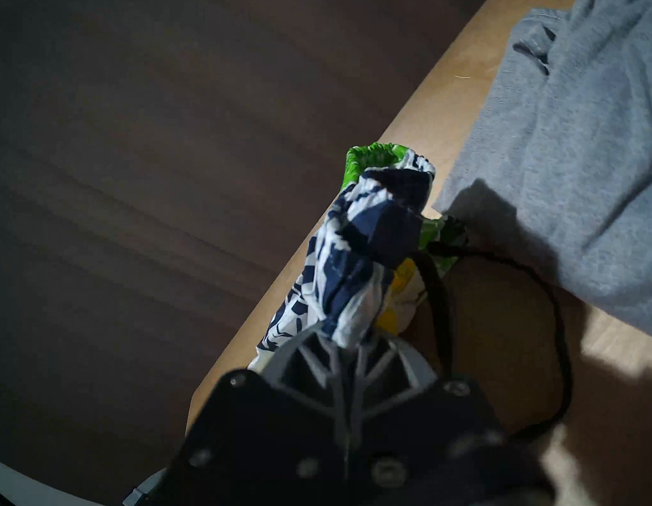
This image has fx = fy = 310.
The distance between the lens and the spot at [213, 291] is 47.4 in.
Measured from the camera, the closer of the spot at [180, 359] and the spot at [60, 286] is the spot at [60, 286].
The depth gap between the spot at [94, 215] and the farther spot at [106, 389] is 21.2 in.
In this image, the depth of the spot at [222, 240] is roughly 42.6 in.
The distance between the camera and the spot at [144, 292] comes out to 46.3 in.
